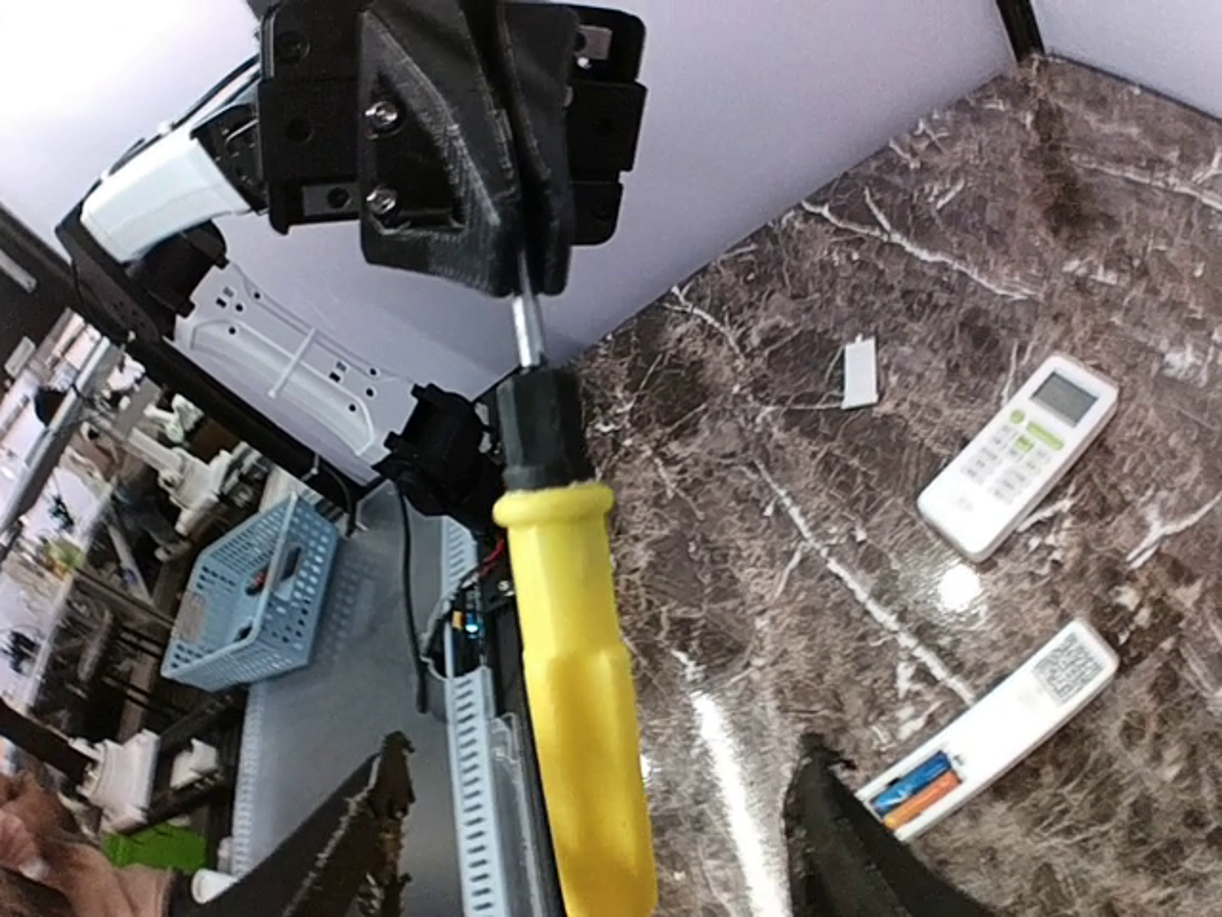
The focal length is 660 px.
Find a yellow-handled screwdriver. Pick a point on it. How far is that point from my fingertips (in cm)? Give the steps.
Where the fingertips would meet: at (595, 791), depth ≈ 9.4 cm
Yellow-handled screwdriver: at (554, 507), depth ≈ 9.6 cm
Ahead = object depth − fingertip depth = 9.6 − 9.4 = 0.2 cm
Right of the fingertips ≈ -0.6 cm
Down from the fingertips ≈ -4.5 cm
Straight-line distance = √(ahead² + right² + down²) = √(0.2² + (-0.6)² + (-4.5)²) = 4.5 cm
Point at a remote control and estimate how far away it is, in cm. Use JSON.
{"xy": [1016, 459], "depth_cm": 32.0}
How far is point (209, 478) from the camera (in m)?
1.20
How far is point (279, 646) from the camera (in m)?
0.64
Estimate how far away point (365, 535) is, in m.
0.75
